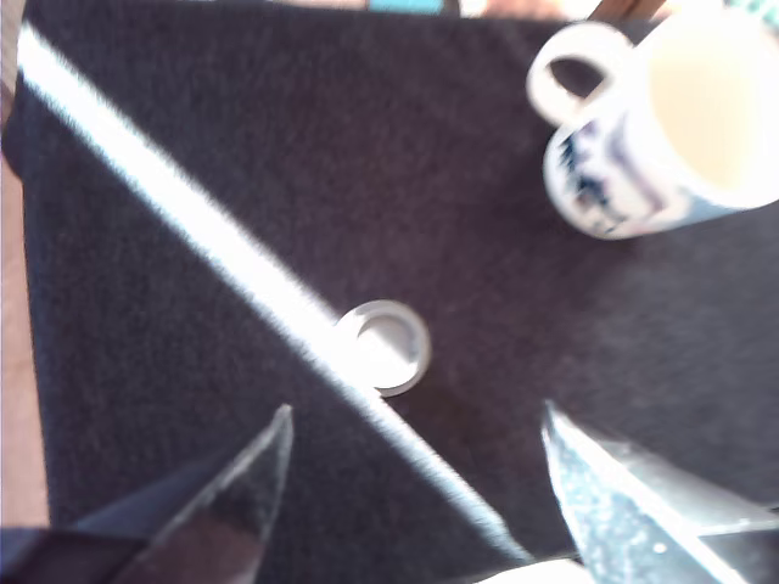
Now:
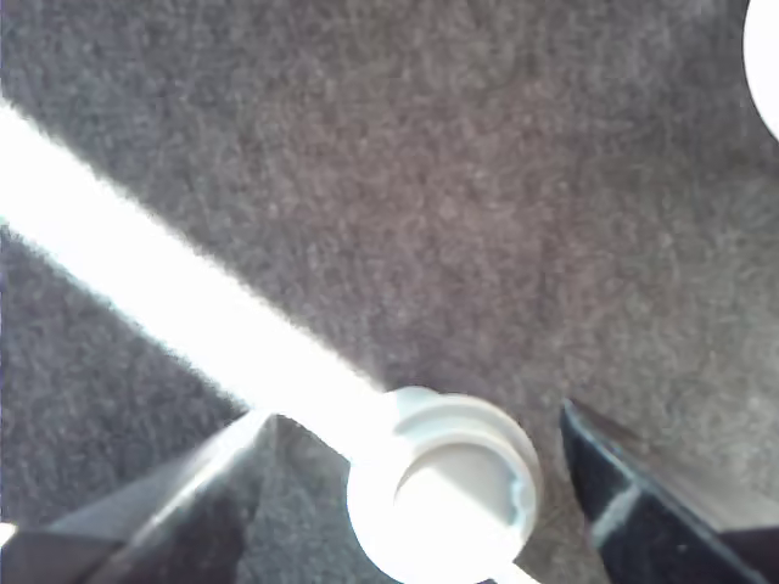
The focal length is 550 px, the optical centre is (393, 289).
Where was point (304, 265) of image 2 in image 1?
[314, 255]
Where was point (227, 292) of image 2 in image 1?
[272, 264]
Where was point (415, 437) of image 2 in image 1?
[367, 312]
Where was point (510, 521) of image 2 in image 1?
[410, 360]
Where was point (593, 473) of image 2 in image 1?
on the gripper
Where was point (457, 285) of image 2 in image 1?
[394, 274]
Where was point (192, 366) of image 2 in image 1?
[249, 302]
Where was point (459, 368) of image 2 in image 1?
hidden
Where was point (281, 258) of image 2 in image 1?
[302, 250]
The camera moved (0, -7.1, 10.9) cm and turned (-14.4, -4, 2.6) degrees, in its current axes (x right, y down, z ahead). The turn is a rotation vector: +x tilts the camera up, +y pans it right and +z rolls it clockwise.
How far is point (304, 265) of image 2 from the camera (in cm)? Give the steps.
Match in image 1: (314, 255)
Lens distortion: small
Without the rotation = (314, 255) rotated by (14.4, 4, -2.6) degrees = (345, 115)
Disparity in y = 115 − 265 = -150 px
Pixels from centre = 115 − 289 = -174 px
Depth = (focal length × move down − pixels from centre × move ahead) / disparity = (550 × (-7.1) − (-174) × 10.9) / (-150) = (-3905 − (-1896.6)) / (-150) = -2008.4 / (-150) = 13.4 cm
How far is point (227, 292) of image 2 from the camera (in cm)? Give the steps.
Match in image 1: (272, 264)
Lens distortion: small
Without the rotation = (272, 264) rotated by (14.4, 4, -2.6) degrees = (303, 127)
Disparity in y = 127 − 292 = -165 px
Pixels from centre = 127 − 289 = -162 px
Depth = (focal length × move down − pixels from centre × move ahead) / disparity = (550 × (-7.1) − (-162) × 10.9) / (-165) = (-3905 − (-1765.8)) / (-165) = -2139.2 / (-165) = 13.0 cm
